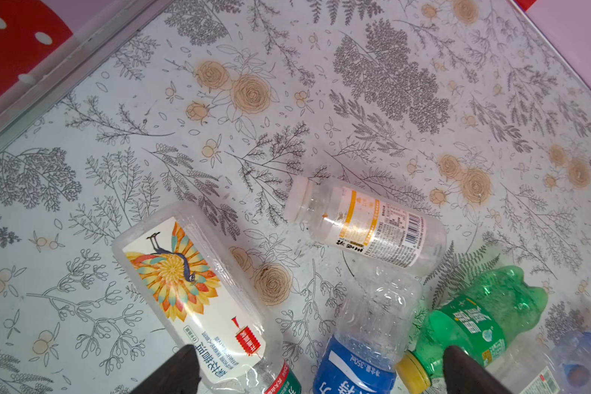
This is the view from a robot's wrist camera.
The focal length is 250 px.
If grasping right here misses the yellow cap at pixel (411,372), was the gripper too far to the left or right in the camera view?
Left.
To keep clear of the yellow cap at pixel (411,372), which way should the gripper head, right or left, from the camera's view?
Left.
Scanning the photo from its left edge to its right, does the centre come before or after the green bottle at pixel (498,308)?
Before.
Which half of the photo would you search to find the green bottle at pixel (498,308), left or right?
Right.
